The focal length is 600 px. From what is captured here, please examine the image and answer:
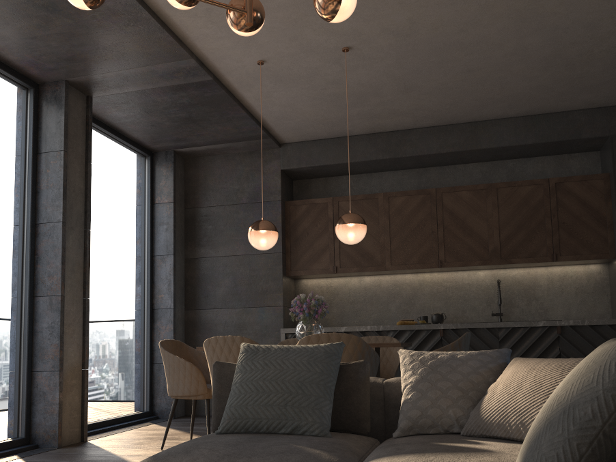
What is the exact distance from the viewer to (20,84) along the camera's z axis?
198 inches

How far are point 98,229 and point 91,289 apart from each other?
0.60 metres

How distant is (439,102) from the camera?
5913 mm

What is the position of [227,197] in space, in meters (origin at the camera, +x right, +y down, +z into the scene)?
(-0.93, -0.38, 7.02)

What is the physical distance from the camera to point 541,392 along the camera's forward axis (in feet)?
7.27

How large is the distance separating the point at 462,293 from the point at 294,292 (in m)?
1.92

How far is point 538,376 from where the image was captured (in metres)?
2.30

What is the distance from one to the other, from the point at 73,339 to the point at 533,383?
3.87 metres

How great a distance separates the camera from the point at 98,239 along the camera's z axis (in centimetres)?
586

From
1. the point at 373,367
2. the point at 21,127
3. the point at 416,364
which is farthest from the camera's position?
the point at 21,127

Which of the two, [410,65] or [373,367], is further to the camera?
[410,65]

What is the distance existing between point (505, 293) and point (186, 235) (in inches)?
144

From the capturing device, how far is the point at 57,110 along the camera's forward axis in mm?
5085

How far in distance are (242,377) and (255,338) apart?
3953mm

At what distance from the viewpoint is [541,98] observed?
5896 millimetres

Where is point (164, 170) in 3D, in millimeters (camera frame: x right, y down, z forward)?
(-1626, -685, 6920)

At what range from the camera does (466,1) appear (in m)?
4.25

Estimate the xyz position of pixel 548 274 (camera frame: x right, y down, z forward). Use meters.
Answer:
(2.56, 0.47, 6.43)

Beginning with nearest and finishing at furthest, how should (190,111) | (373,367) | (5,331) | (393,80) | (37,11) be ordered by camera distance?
(373,367), (37,11), (5,331), (393,80), (190,111)

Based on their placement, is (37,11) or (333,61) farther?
(333,61)

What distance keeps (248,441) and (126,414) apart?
4.16 meters

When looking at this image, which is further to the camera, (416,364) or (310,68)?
(310,68)

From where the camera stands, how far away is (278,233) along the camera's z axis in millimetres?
6781
